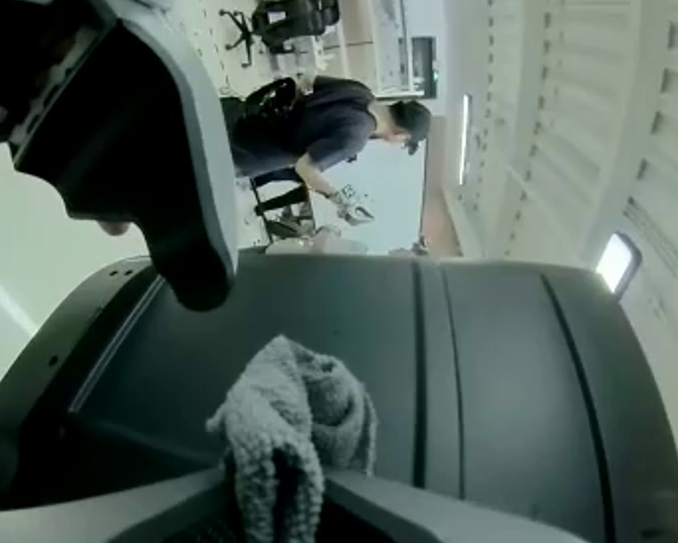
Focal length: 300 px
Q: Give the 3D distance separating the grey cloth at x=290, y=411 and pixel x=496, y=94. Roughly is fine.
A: 4.5 meters
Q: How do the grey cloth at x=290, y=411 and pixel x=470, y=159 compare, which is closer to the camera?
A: the grey cloth at x=290, y=411
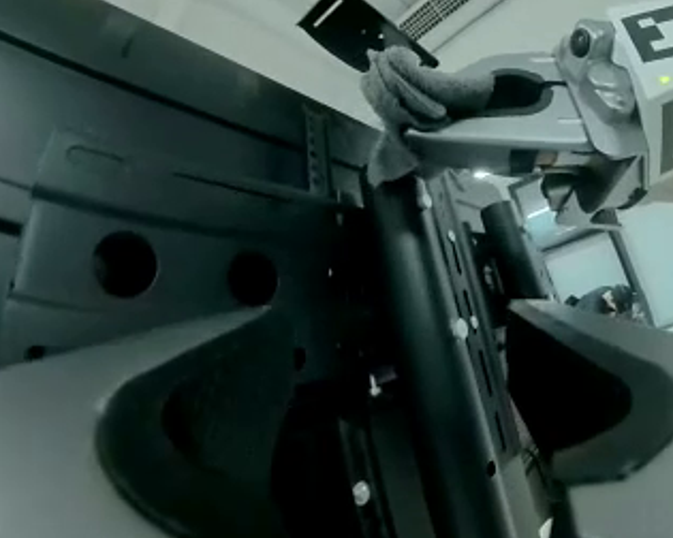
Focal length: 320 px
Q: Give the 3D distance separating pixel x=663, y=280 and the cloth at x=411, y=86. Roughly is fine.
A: 3.9 meters
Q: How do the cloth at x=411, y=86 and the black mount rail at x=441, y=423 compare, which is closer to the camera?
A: the cloth
